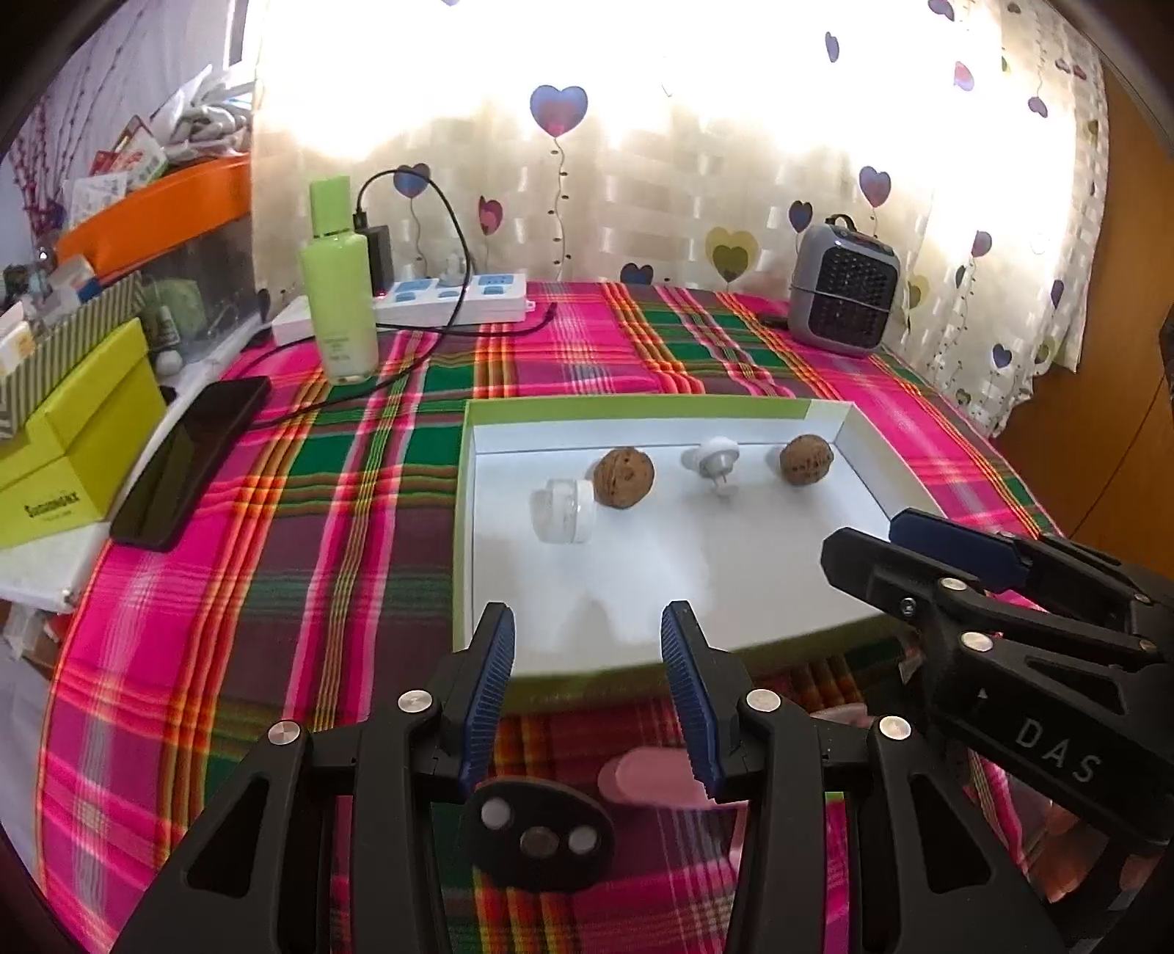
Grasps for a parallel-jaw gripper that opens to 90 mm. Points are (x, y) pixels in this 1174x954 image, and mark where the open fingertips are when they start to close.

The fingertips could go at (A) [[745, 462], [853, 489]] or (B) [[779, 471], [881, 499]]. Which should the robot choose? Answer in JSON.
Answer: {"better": "A", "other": "blocked"}

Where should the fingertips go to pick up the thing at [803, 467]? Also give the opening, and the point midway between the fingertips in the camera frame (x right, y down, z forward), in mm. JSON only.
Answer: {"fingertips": [[757, 458], [839, 481]], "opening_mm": 55, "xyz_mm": [126, -17, 245]}

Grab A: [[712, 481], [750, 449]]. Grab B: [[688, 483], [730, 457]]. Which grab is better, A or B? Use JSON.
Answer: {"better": "B", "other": "blocked"}

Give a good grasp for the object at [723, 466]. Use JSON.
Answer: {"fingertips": [[673, 459], [751, 485]]}

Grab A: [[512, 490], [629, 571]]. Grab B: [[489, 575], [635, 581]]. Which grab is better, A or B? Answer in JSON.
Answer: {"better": "A", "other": "misses"}

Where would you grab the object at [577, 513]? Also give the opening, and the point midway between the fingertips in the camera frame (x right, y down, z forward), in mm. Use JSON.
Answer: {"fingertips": [[522, 526], [613, 531]], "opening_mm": 41, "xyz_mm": [-8, 13, 202]}

